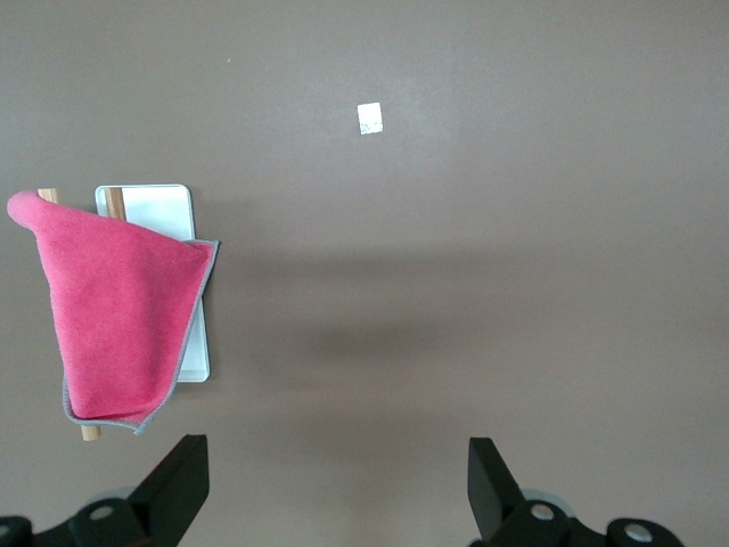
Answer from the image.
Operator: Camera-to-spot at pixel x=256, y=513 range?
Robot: About 59.9 cm
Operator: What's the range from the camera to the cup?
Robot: No cup in this image
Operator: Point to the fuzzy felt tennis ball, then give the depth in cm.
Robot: Not in this picture
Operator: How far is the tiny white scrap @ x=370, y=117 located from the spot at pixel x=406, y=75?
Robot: About 5.7 cm
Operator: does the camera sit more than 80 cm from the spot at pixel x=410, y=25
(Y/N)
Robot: N
